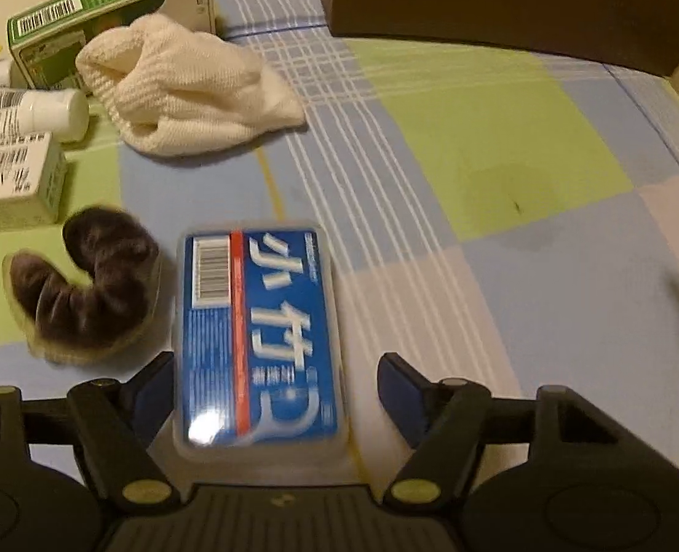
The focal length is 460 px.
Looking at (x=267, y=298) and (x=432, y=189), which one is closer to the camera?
(x=267, y=298)

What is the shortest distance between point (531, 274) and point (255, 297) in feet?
0.449

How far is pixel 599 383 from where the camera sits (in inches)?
7.57

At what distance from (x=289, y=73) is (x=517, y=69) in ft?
0.534

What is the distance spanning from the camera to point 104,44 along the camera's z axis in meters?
0.176

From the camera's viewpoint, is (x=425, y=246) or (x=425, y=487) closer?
(x=425, y=487)

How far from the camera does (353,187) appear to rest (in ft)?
0.719

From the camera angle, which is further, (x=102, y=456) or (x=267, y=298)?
(x=267, y=298)

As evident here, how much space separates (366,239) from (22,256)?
14.5cm

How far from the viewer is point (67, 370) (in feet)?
0.527

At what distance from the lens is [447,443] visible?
79mm

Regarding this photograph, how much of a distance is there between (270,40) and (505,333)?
0.218 metres

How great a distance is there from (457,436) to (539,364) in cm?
13.1

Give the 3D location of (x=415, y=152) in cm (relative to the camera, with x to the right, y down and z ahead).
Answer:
(4.1, -6.4, 23.4)

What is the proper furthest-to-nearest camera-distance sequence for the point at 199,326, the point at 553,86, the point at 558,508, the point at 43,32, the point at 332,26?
1. the point at 553,86
2. the point at 332,26
3. the point at 43,32
4. the point at 199,326
5. the point at 558,508

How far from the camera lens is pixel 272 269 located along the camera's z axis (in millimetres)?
156

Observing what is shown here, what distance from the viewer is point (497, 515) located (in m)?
0.057

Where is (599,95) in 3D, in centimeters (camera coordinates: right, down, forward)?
(20.3, -13.2, 29.0)

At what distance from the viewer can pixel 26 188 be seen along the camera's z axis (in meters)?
0.164

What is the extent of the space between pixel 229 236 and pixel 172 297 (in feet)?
0.139

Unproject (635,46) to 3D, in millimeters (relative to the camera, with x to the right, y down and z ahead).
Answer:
(257, -184, 291)

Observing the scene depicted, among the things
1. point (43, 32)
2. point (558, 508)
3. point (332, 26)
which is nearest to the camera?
point (558, 508)

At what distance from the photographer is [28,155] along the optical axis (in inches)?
6.74
